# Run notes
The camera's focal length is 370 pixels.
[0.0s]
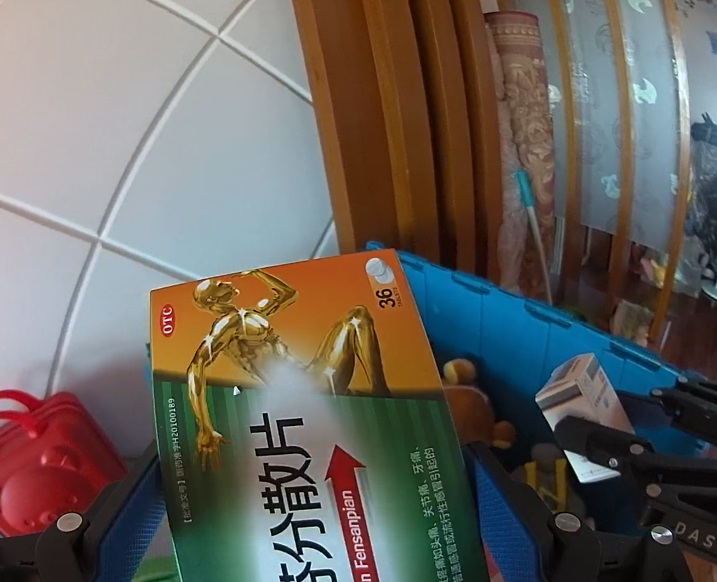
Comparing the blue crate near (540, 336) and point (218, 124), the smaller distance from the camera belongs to the blue crate near (540, 336).
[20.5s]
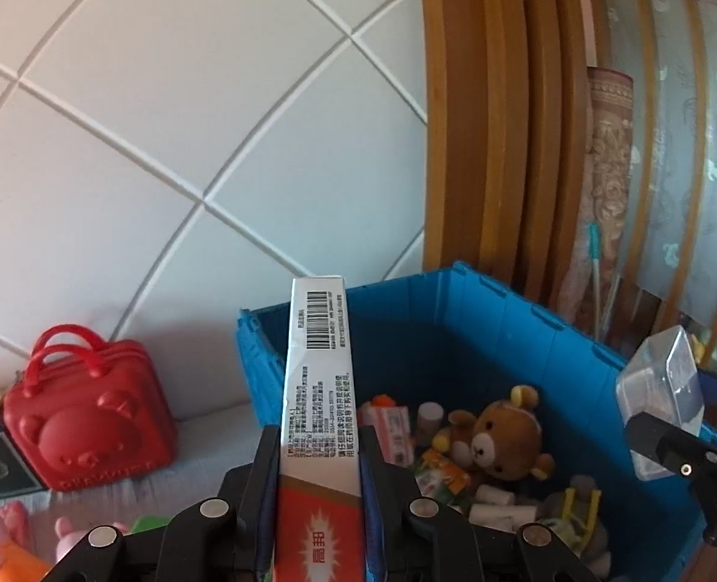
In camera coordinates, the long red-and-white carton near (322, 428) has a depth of 4.1 inches.
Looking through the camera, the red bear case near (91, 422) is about 17.6 inches away.
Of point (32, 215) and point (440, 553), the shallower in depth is point (440, 553).
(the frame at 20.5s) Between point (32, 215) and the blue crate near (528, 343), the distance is 33.0 inches.
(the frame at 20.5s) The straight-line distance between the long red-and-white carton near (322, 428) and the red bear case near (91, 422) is 21.8 inches.
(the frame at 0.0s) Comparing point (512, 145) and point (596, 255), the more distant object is point (596, 255).
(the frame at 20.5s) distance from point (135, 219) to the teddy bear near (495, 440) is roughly 26.5 inches
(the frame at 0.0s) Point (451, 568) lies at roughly 3.0 inches from the camera.
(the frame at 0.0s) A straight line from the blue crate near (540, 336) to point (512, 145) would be 30.6 inches long.
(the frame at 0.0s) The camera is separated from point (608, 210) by 45.0 inches.
